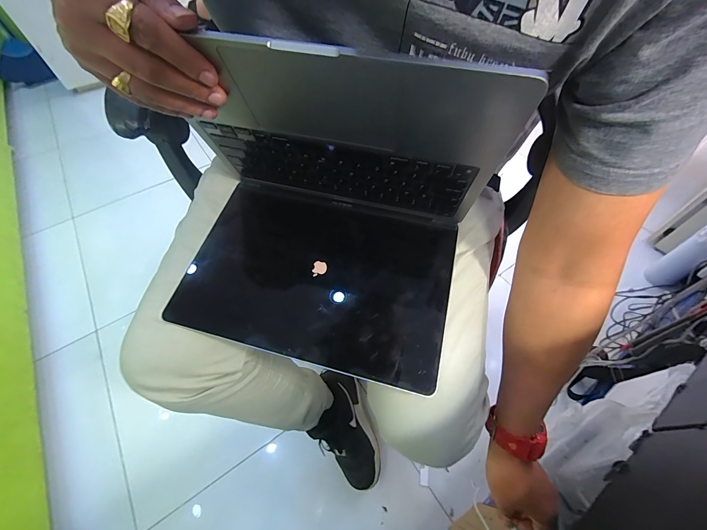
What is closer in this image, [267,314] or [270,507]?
[267,314]

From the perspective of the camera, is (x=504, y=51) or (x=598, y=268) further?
(x=598, y=268)

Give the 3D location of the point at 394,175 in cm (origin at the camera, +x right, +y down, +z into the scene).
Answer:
(4.2, -9.1, 30.2)

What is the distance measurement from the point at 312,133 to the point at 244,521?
896 mm

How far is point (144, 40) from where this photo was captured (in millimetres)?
194

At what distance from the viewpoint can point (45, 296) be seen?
969 millimetres

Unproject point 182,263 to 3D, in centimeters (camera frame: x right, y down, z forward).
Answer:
(-20.5, -0.2, 35.7)

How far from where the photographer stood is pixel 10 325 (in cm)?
87.9

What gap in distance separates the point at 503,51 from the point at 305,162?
198 millimetres

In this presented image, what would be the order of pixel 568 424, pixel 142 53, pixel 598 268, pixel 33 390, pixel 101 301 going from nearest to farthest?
pixel 142 53, pixel 598 268, pixel 568 424, pixel 33 390, pixel 101 301

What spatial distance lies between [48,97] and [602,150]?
2.800 meters

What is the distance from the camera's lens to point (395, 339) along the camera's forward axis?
31.1 centimetres

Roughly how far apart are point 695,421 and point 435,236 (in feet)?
0.880

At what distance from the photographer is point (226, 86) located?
244 millimetres

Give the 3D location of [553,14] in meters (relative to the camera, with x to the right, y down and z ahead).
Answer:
(0.120, -0.150, 0.178)

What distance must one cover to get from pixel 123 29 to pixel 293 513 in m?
0.932

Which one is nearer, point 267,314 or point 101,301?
point 267,314

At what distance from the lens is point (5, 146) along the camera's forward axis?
144.6 centimetres

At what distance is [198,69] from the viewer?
0.216 m

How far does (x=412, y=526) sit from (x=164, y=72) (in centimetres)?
89.7

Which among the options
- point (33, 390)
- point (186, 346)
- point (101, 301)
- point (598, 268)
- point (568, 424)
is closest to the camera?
point (598, 268)

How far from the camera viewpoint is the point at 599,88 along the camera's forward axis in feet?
0.642

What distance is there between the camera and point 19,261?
109.0cm
